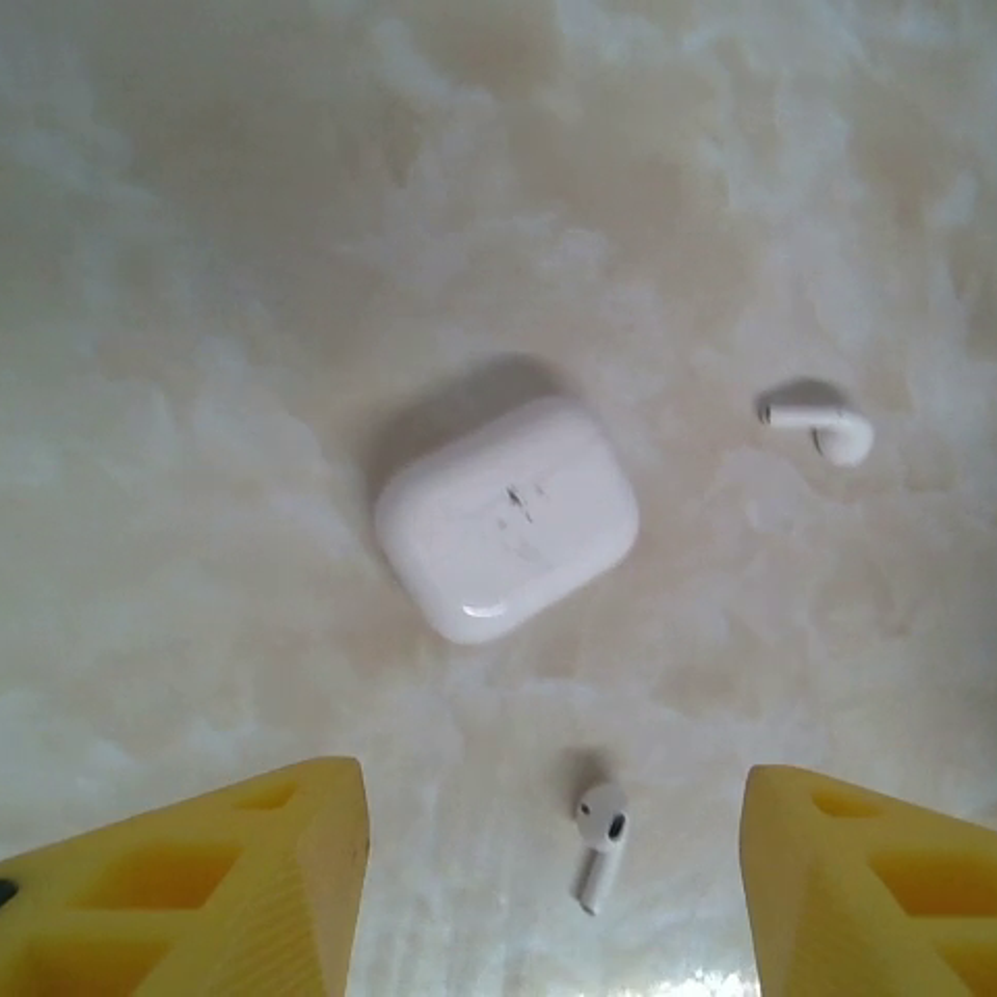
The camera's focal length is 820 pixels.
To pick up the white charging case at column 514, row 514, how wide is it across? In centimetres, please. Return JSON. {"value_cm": 5.7}
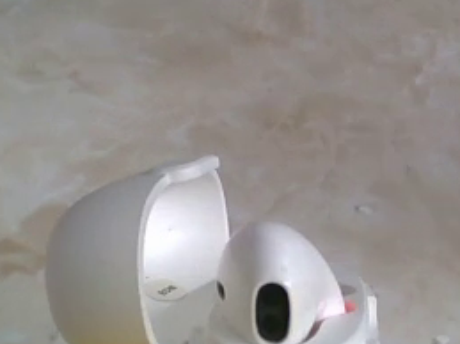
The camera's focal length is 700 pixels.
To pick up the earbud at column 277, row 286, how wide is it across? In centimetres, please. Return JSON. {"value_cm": 1.2}
